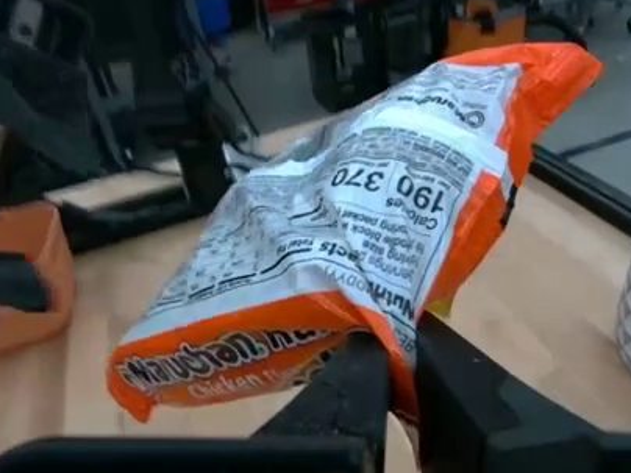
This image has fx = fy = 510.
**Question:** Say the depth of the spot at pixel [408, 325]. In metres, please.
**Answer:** 0.092 m

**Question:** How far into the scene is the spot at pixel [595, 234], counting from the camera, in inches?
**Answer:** 19.2 in

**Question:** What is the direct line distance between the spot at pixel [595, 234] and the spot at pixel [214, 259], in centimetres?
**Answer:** 47.9 cm

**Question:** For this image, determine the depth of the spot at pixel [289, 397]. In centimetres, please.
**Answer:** 38.8 cm

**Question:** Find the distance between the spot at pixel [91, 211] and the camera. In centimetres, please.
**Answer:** 59.4 cm

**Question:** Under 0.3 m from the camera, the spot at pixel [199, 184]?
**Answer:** Nope

